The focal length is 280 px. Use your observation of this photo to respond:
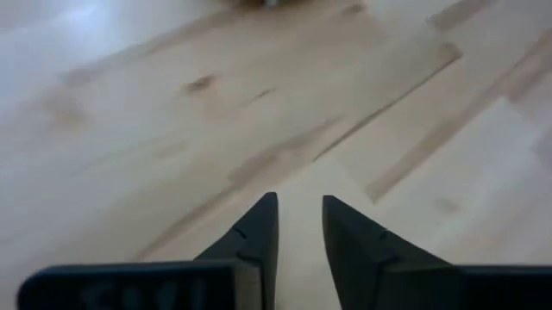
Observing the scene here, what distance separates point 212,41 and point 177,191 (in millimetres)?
111

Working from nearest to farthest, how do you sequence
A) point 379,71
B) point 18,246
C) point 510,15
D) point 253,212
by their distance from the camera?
point 253,212 < point 18,246 < point 379,71 < point 510,15

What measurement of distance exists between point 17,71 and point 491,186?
0.319 metres

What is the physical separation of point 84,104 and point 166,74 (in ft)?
0.165

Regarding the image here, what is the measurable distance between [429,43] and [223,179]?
0.715 ft

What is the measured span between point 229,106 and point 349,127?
0.273 feet

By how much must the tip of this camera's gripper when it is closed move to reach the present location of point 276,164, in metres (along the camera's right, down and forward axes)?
(-0.011, -0.014, 0.064)

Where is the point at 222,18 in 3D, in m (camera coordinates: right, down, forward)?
(-0.042, -0.104, 0.208)

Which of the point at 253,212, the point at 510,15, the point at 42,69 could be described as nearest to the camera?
the point at 253,212

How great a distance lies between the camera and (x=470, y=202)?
0.192 meters

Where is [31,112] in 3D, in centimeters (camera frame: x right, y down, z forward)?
(-14.0, -2.6, 15.6)

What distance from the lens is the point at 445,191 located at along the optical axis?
0.625ft

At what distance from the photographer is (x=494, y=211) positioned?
0.193m

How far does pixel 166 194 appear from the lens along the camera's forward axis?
0.154 meters

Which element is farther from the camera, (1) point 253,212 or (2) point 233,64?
(2) point 233,64

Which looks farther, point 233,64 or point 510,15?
point 510,15

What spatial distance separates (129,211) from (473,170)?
230mm

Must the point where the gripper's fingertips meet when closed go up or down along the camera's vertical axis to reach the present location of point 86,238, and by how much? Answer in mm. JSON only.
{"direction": "down", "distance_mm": 22}

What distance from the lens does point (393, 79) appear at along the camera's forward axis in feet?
0.723

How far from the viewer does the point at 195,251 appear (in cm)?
14.7

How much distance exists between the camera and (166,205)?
0.498 ft

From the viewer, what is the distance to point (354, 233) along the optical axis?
7.4cm

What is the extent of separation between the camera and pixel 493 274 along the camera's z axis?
36 mm

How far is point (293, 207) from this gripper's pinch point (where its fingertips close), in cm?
5.7

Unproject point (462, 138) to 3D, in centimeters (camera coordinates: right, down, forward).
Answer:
(14.1, -1.5, 21.2)

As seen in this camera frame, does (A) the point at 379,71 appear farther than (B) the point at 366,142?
Yes

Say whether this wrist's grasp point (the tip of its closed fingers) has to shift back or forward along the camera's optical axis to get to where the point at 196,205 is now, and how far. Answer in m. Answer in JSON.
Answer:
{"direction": "forward", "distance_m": 0.046}
